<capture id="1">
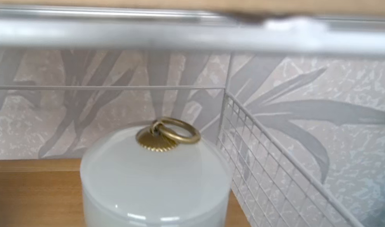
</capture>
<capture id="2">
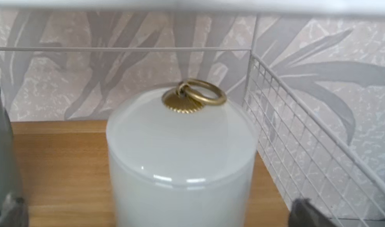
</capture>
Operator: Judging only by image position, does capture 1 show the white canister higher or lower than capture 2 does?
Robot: lower
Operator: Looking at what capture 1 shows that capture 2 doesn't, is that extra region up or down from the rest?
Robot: up
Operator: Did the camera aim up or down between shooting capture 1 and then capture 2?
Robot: down
